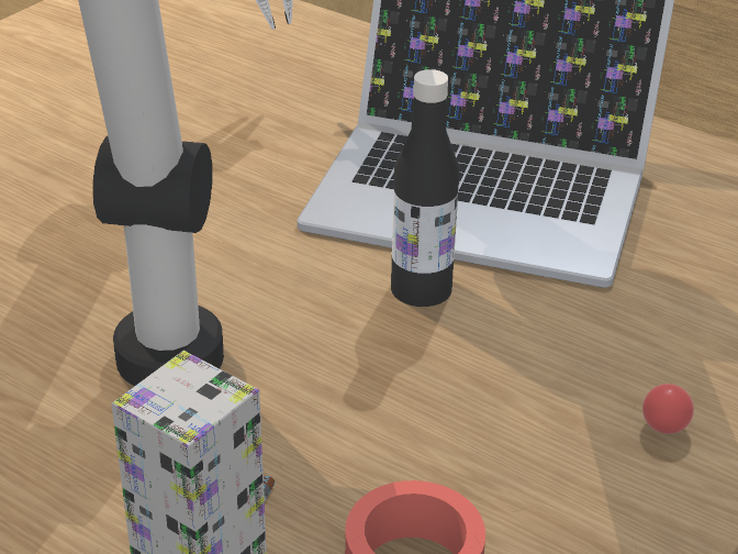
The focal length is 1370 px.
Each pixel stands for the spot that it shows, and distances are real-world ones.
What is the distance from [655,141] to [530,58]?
184 mm

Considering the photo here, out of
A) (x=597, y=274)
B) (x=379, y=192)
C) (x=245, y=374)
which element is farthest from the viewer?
(x=379, y=192)

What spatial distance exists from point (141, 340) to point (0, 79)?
608 millimetres

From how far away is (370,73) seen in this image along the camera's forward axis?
1566mm

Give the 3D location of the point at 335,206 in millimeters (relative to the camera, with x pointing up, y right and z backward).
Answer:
(74, -35, -1437)

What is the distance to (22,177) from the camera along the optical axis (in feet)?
4.908

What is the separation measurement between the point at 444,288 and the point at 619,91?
0.344 metres

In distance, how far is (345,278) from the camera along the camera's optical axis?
1.354 meters

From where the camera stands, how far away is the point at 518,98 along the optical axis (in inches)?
60.08

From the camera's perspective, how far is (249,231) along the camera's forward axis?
141.8 cm

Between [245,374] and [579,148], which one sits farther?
[579,148]

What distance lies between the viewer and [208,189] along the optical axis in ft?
3.787

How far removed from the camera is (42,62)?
5.628 feet

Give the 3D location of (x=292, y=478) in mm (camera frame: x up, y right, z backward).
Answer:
(-166, -63, -1127)

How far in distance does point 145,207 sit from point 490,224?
0.434m

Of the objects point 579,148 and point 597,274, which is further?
point 579,148

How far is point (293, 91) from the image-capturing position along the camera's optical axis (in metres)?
1.662

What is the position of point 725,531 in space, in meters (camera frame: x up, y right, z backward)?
(-0.201, 0.282, -1.088)

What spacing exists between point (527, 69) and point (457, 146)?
11.5 cm

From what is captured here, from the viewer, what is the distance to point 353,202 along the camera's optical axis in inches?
56.80

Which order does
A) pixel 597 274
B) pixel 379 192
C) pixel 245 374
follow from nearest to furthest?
pixel 245 374 < pixel 597 274 < pixel 379 192

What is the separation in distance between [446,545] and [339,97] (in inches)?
28.74
